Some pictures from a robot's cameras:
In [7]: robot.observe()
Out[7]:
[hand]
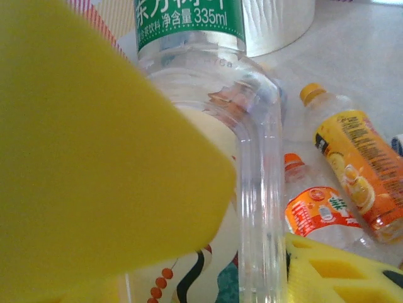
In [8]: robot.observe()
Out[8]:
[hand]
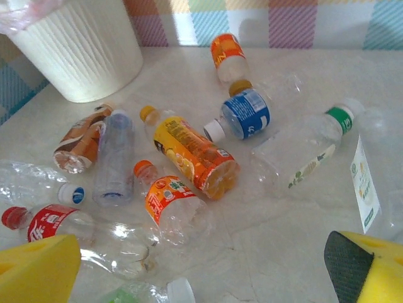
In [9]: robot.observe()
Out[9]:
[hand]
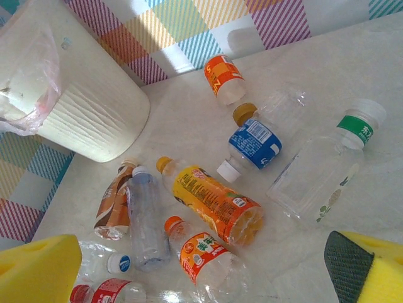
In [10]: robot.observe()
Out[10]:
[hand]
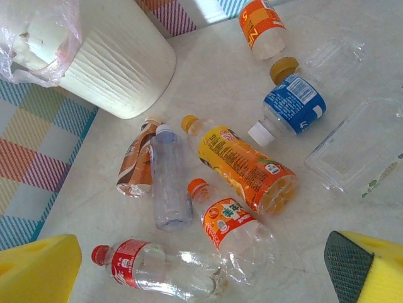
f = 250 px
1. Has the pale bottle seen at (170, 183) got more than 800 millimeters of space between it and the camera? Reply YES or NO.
NO
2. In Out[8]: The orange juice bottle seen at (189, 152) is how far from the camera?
around 314 millimeters
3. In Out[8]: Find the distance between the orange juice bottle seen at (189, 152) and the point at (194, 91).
around 217 millimeters
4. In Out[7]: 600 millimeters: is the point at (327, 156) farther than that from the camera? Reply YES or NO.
NO
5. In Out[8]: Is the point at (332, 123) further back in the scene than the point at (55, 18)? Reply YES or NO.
NO
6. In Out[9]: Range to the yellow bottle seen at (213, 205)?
around 310 millimeters
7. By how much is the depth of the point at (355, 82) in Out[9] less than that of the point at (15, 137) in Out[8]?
192 millimeters
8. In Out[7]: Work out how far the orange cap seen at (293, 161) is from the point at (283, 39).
around 284 millimeters
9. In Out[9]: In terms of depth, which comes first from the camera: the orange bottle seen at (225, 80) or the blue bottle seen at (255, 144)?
the blue bottle
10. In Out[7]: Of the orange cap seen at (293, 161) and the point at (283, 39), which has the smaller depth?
the orange cap seen at (293, 161)
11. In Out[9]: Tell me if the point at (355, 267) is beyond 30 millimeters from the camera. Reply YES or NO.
YES
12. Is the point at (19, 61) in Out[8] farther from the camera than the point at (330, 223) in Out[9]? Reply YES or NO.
YES
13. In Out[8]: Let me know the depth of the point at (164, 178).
around 308 millimeters
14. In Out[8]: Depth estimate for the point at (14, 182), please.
around 446 millimeters
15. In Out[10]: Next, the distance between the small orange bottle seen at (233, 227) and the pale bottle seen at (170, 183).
around 132 millimeters
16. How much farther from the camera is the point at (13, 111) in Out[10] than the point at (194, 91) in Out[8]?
125 millimeters
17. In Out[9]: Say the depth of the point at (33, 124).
around 448 millimeters
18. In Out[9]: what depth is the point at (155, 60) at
around 609 millimeters
